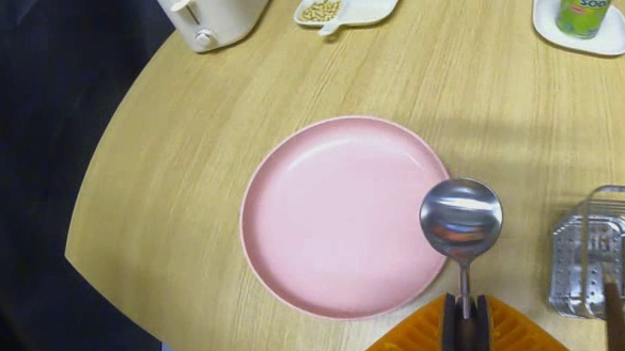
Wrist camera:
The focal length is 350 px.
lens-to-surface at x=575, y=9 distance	277 millimeters
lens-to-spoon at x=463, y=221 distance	130 millimeters
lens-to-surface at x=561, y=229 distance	222 millimeters
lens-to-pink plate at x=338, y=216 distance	327 millimeters
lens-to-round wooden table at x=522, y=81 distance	322 millimeters
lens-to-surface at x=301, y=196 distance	347 millimeters
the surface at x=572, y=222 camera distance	210 millimeters
